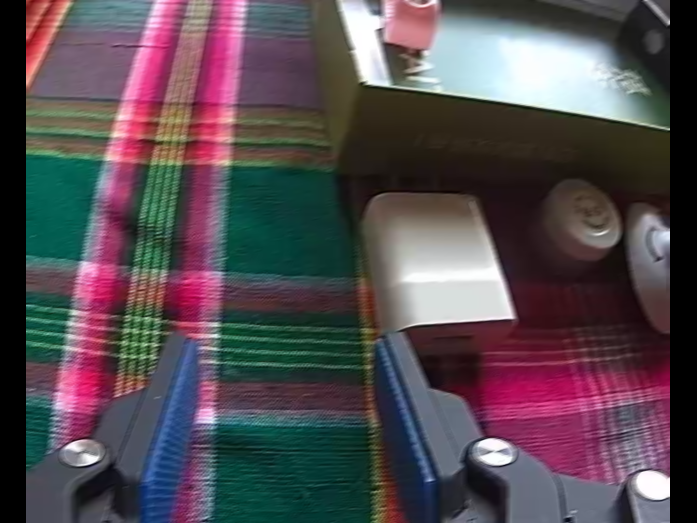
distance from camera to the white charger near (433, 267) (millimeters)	134
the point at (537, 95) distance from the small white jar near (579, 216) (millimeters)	77
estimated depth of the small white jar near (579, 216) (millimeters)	155
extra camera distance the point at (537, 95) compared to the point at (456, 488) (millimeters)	131
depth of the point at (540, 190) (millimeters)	182
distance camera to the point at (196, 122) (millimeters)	166
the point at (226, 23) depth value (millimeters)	195
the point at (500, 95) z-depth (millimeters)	203
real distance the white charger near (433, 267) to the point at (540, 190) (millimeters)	72
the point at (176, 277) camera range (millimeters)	137
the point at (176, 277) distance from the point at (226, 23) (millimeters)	114
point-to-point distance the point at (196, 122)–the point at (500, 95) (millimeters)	118
